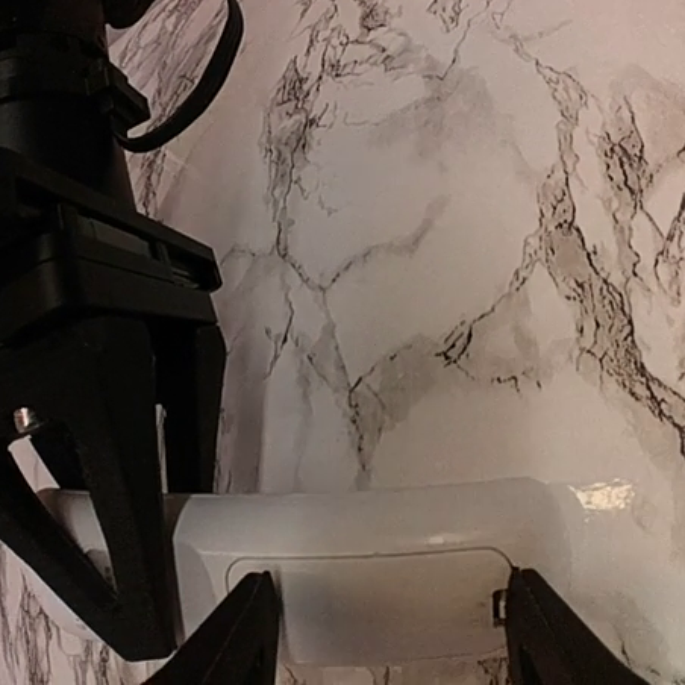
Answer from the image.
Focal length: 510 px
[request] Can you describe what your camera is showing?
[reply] A long, smooth whitish object lies on a marble-patterned surface, with black gripper parts on the left and at the bottom.
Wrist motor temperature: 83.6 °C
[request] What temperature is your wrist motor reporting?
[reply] 83.6 °C
[request] Quick one: gripper-relative move to the point at x=391, y=526, all three components? [centimeters]
[reply] 0.0 cm right, then 0.8 cm up, then 1.3 cm forward
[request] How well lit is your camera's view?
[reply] Rather dim, with a warm tint.
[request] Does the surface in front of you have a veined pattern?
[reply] Yes, it has dark veins like marble.
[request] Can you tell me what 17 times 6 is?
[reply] 102
